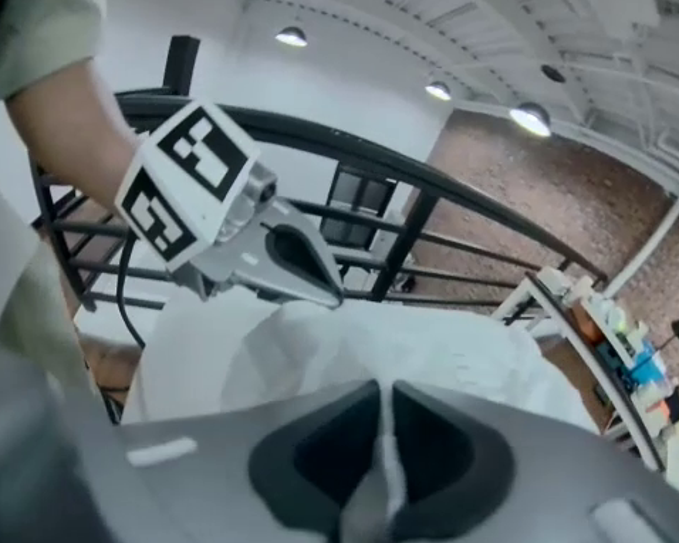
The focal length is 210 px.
**Question:** How far from the camera would you say pixel [272, 280] is? Give it in meters. Roughly is fine. Just the number.
**Answer:** 0.17

**Question:** How far is pixel [451, 245] from where the picture was taken? Give it in meters. Roughly is fine. Just the number.
**Answer:** 0.79

**Question:** Which is farther from the spot the photo was taken from, pixel [361, 141] or pixel [387, 121]?
**Answer:** pixel [387, 121]

